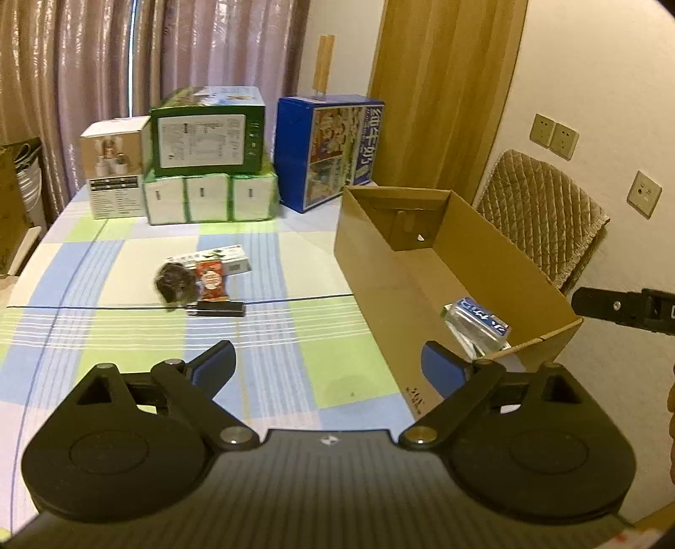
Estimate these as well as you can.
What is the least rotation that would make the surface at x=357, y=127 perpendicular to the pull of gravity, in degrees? 88
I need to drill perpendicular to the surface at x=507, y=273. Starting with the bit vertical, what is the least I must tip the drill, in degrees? 87
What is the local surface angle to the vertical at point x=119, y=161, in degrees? 1
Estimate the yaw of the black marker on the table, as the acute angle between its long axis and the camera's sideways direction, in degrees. 9
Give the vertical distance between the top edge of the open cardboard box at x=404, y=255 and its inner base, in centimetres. 13
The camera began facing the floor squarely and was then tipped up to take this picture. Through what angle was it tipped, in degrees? 51
